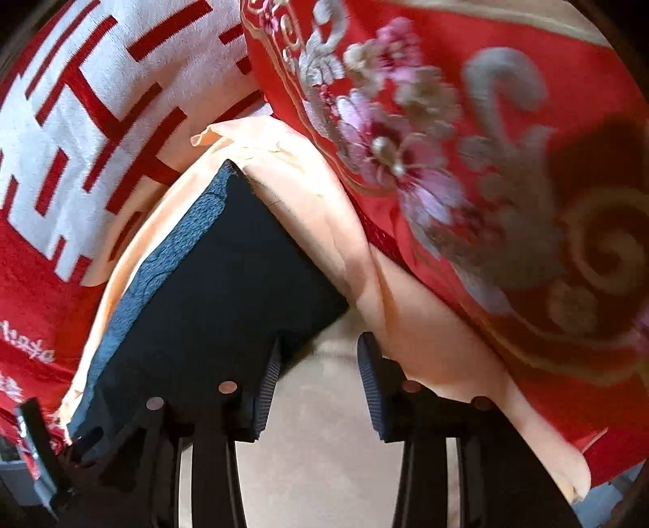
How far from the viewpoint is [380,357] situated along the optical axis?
97 mm

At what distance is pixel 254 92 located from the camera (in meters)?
0.166

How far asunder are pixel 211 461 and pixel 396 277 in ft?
0.356

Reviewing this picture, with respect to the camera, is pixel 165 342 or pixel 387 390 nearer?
pixel 387 390

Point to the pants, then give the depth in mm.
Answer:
(227,284), 145 mm

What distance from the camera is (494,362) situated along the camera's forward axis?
9.3cm

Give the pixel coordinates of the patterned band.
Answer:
(170, 252)

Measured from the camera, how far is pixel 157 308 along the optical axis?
0.526ft

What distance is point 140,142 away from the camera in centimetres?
13.6

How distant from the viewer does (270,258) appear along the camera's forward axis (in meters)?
0.139

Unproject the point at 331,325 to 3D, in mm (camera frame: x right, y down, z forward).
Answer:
(7, 26, 130)

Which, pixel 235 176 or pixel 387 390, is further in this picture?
pixel 235 176

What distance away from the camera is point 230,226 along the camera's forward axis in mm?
149

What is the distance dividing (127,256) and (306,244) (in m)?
0.176

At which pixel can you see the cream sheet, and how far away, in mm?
[325,427], 118 mm

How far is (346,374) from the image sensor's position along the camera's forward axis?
0.393ft

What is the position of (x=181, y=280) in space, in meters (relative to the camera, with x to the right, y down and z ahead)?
(-0.096, 0.003, 0.157)

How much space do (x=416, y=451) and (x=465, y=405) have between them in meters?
0.027

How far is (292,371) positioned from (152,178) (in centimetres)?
18.6

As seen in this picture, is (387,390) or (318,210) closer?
(387,390)
